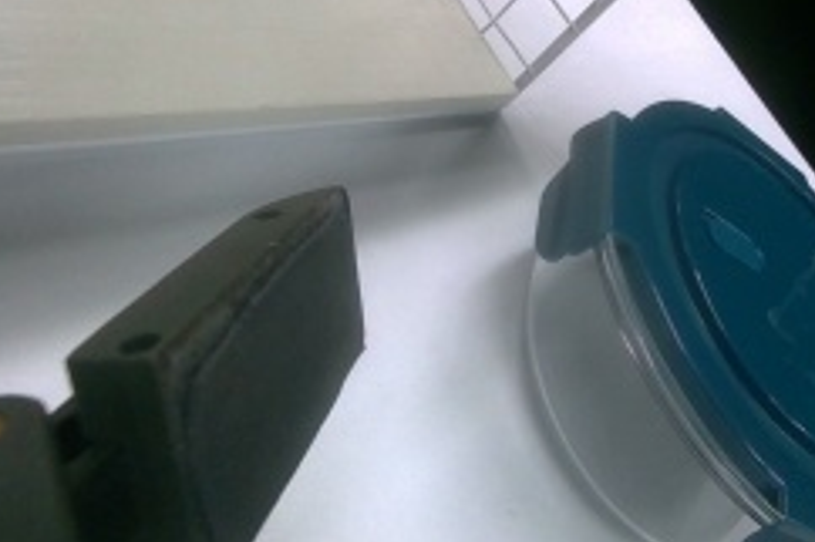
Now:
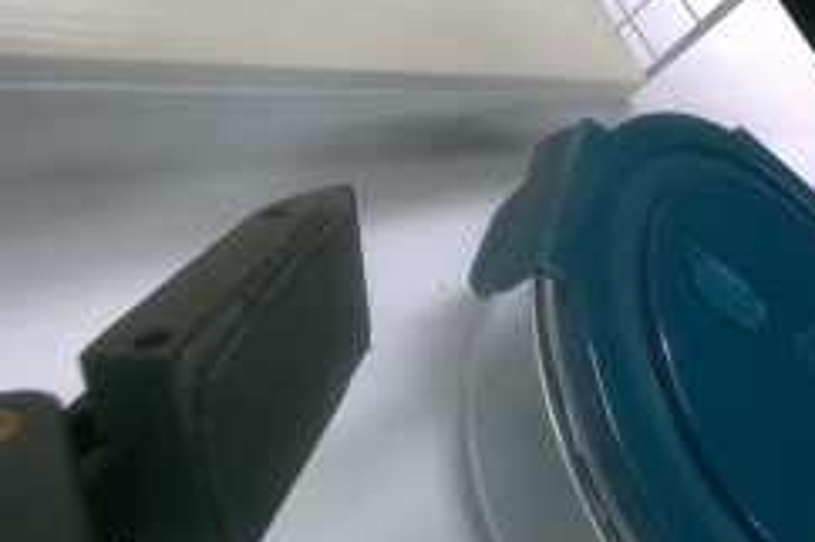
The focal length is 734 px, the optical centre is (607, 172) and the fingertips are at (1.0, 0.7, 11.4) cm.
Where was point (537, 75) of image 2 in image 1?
[395, 98]
